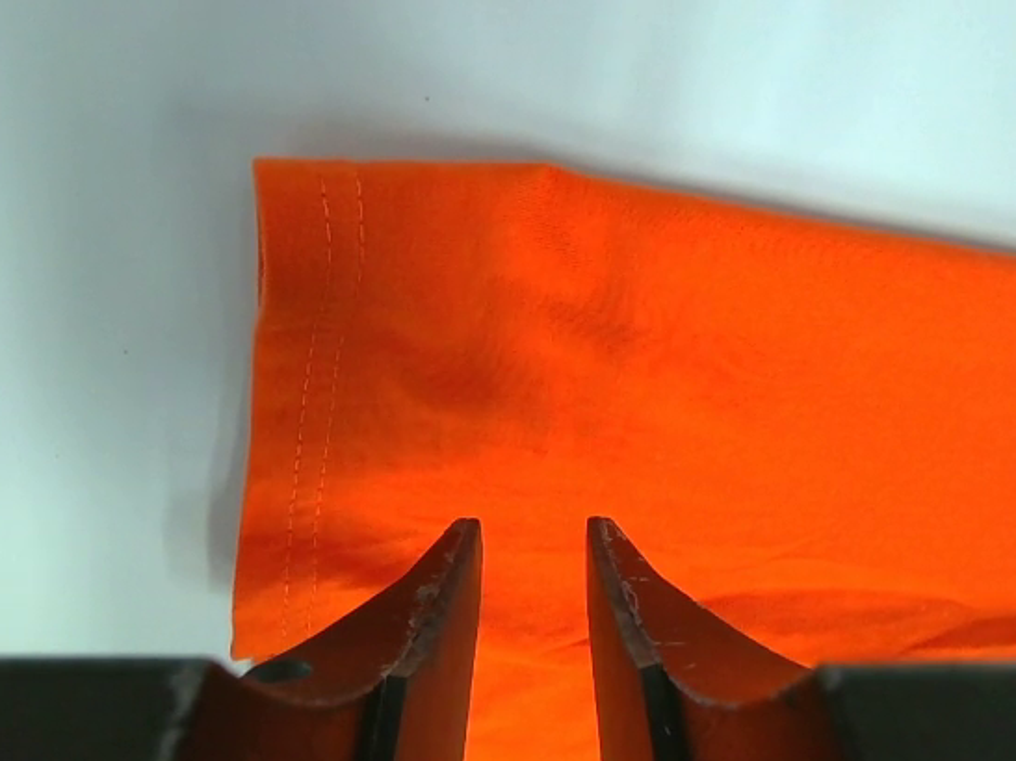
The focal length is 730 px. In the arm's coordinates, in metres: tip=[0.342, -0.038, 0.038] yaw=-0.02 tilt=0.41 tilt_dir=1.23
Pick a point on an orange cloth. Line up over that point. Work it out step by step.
Orange cloth: pixel (853, 431)
Where the gripper would land: (512, 466)
Error right in the picture ~ 0.085 m
Error up in the picture ~ 0.003 m
Picture right, in the arm's axes = (cos(yaw), sin(yaw)) = (cos(-0.02), sin(-0.02)) = (1.000, -0.020)
Picture up, in the arm's axes = (-sin(yaw), cos(yaw)) = (0.020, 1.000)
Move = error right * picture right + error up * picture up = 0.085 * (1.000, -0.020) + 0.003 * (0.020, 1.000) = (0.085, 0.001) m
New position = tip + move = (0.342, -0.038) + (0.085, 0.001) = (0.427, -0.037) m
Distance to move = sqrt(0.085**2 + 0.001**2) = 0.085 m
Lined up before moving (within 0.02 m)? 0.085 >= 0.02, so no
